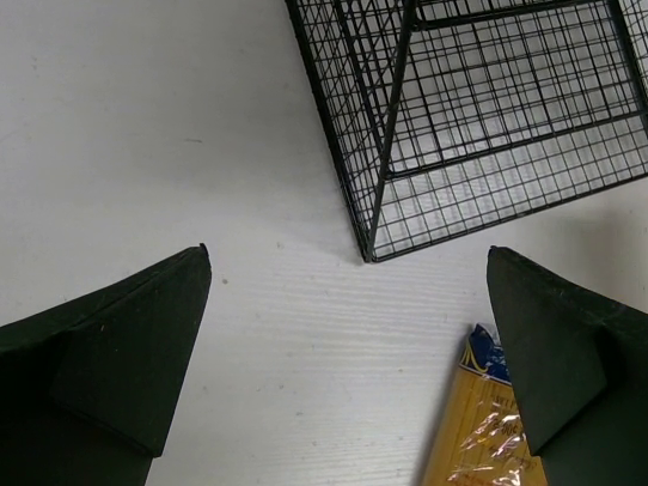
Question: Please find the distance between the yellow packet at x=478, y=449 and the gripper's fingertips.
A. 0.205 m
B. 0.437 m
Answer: A

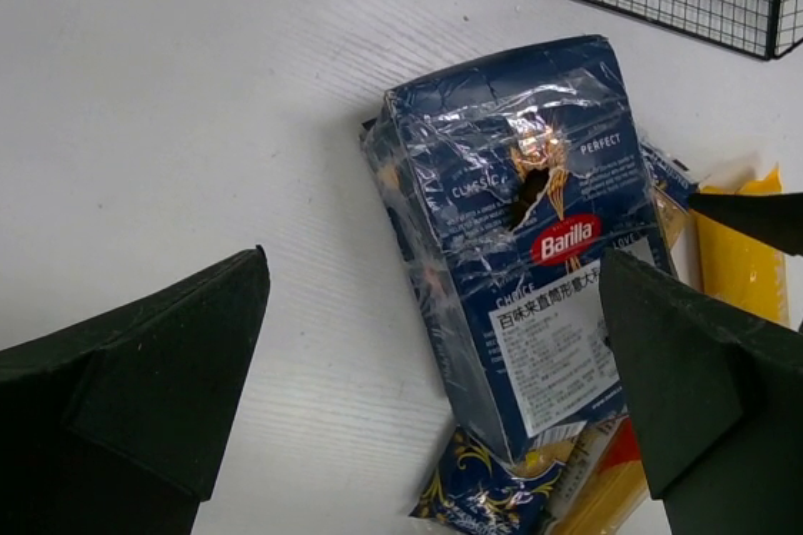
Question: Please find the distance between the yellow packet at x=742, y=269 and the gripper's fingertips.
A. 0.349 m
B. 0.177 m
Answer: A

